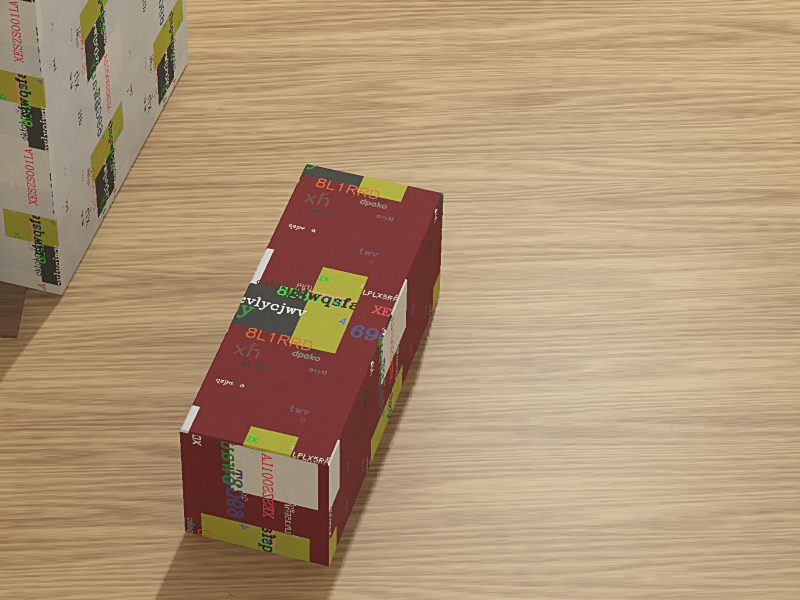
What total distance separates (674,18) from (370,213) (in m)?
0.310

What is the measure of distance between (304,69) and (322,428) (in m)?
0.349

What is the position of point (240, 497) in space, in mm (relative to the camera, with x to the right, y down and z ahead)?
(-75, 93, 1357)

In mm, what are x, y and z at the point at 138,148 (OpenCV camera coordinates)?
(-143, -83, 1572)

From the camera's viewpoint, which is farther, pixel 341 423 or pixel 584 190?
pixel 584 190

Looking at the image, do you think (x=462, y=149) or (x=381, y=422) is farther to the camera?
(x=462, y=149)

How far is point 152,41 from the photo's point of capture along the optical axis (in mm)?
1554

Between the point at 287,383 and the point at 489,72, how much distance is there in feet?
1.106

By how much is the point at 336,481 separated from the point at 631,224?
0.920 ft

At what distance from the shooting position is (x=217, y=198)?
1554 mm

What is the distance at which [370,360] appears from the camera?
136.9cm

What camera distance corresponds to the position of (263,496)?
1.351 m

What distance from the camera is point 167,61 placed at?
1.590 metres

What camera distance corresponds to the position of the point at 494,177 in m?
1.569

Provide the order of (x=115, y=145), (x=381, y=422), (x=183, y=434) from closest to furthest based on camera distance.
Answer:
(x=183, y=434)
(x=381, y=422)
(x=115, y=145)

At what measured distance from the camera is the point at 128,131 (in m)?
1.547

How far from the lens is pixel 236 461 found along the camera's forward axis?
1.339 metres
